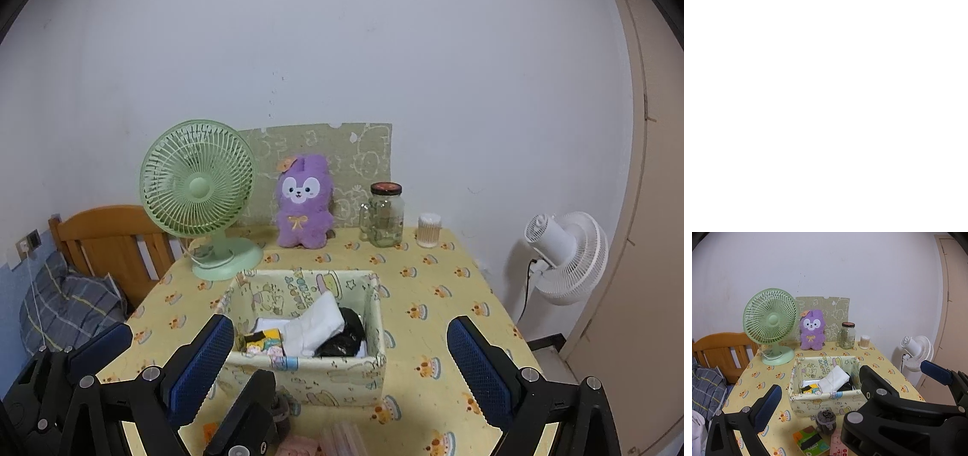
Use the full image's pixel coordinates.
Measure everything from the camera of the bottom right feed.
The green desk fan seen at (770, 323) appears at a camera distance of 35 centimetres.
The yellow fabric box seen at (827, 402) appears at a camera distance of 23 centimetres.
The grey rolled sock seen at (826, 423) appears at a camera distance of 20 centimetres.
